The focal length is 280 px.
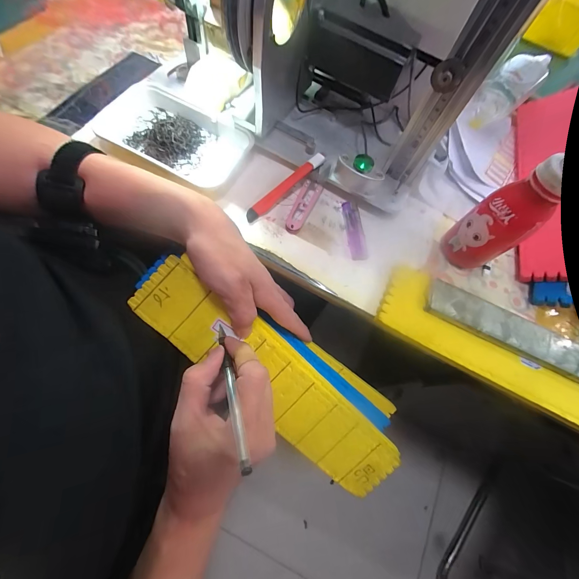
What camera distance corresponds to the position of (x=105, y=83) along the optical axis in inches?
14.89

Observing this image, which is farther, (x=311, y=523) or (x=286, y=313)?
(x=311, y=523)

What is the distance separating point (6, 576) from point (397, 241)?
1.713 ft

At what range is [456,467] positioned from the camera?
0.790 metres

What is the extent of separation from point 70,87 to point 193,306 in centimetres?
36.8

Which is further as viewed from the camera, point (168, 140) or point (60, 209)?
point (168, 140)

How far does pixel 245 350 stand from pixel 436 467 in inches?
34.18

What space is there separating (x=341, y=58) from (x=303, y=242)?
21.5 cm

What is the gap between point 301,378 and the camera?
0.977 feet

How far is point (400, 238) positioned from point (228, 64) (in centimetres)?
30.8

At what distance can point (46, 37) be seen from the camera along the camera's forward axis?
401mm

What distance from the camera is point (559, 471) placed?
644mm

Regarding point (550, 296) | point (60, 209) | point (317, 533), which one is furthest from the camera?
point (317, 533)

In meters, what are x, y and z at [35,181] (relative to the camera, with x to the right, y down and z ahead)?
(-0.212, -0.090, 0.232)

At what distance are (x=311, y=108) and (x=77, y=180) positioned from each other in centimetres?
30.0

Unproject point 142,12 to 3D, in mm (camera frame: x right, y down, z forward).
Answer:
(-241, -456, 456)

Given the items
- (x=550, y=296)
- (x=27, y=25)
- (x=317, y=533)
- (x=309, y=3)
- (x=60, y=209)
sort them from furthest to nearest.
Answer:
(x=317, y=533) > (x=27, y=25) > (x=550, y=296) > (x=309, y=3) > (x=60, y=209)

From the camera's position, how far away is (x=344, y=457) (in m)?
0.313

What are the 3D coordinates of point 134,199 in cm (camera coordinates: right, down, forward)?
(-13.3, -7.7, 23.8)

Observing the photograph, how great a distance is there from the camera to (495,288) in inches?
13.04

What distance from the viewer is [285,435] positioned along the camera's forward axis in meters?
0.307

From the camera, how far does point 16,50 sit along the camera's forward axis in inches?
15.15

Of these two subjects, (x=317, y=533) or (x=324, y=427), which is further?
(x=317, y=533)
